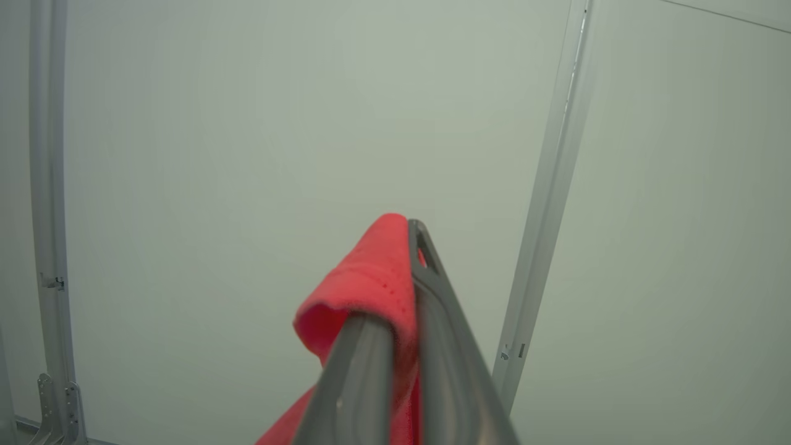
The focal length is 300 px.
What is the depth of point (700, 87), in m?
0.55
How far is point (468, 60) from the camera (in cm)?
54.2
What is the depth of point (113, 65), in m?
0.54
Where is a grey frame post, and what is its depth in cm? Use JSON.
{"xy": [564, 125], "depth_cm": 56.5}
